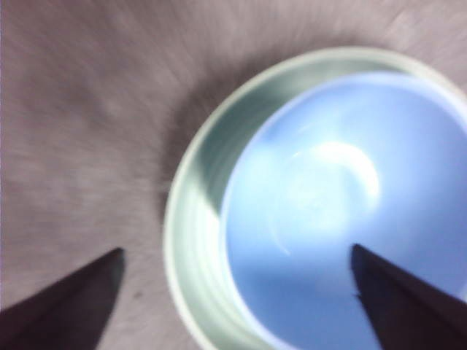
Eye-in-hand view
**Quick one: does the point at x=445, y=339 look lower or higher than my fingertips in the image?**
lower

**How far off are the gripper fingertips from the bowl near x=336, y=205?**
approximately 10.3 cm

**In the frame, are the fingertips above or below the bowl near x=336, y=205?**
below

